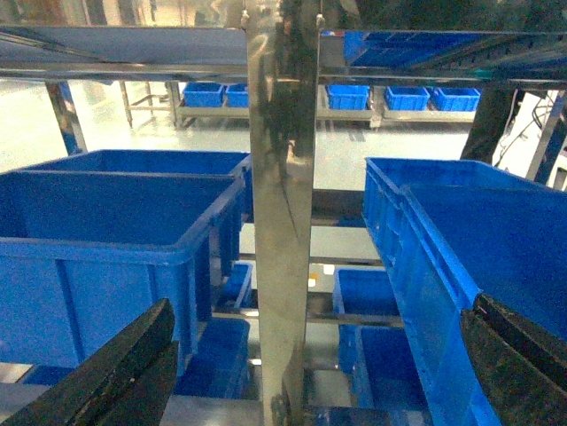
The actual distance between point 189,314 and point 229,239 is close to 209 mm.
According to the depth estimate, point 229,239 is 613 mm from the camera.
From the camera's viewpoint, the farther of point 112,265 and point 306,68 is point 112,265.
